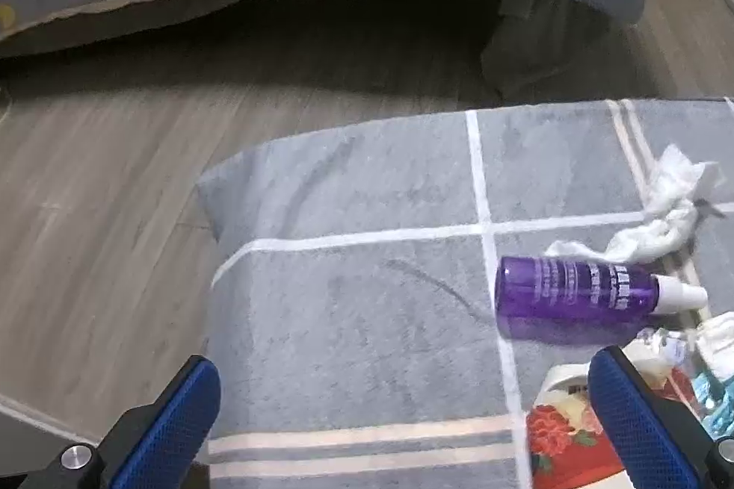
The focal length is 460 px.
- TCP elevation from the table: 0.103 metres
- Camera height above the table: 0.231 metres
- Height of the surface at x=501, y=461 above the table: 0.000 metres
